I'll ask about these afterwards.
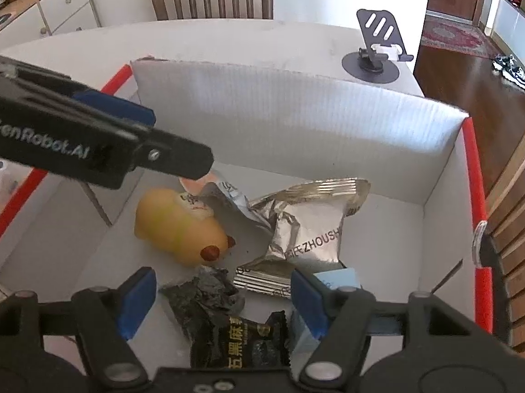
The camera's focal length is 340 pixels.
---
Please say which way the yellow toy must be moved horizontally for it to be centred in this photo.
right
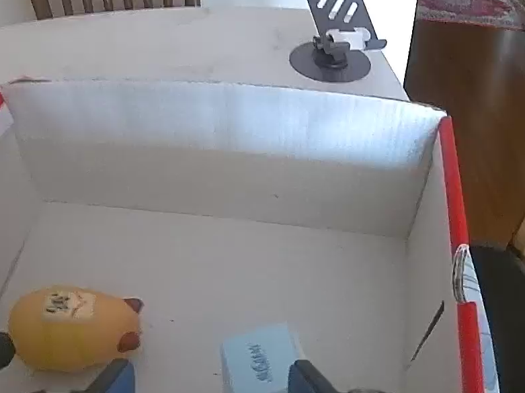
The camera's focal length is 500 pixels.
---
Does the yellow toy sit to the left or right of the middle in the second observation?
left
